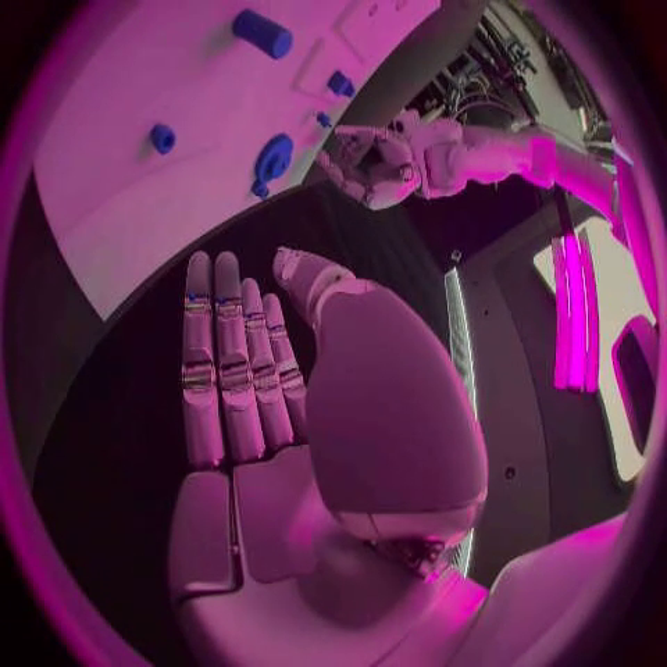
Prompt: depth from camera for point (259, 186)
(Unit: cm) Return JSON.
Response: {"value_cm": 21.7}

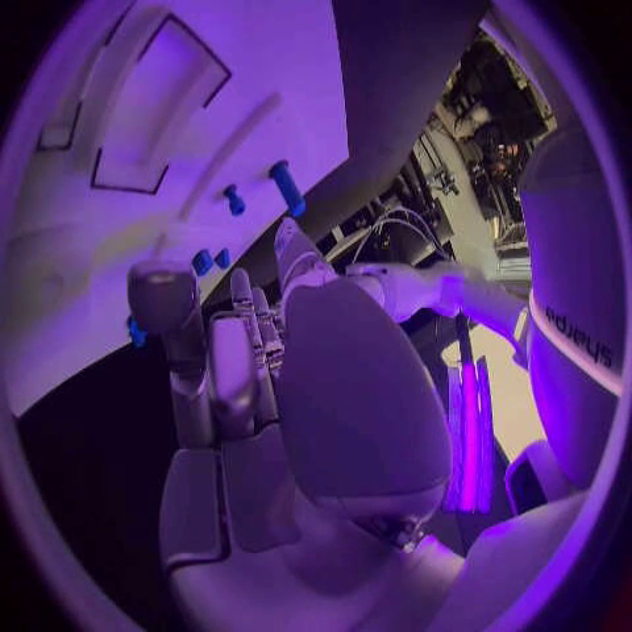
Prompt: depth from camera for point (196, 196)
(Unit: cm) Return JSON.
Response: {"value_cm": 11.4}

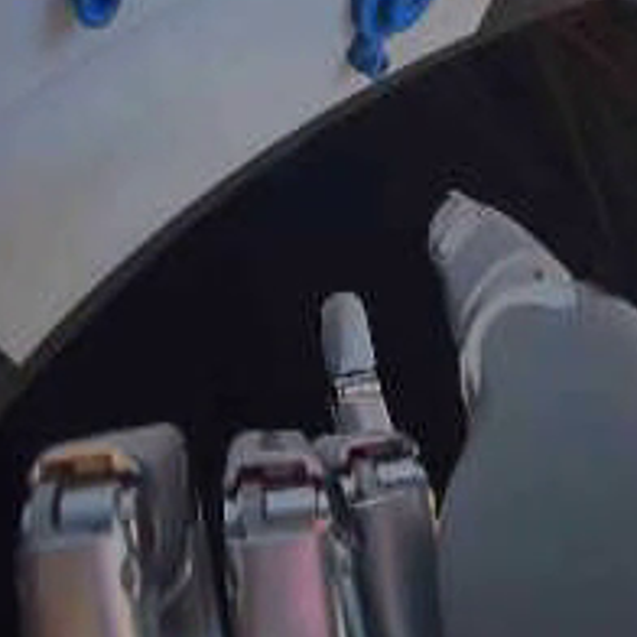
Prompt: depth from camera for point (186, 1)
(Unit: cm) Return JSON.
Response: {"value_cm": 15.5}

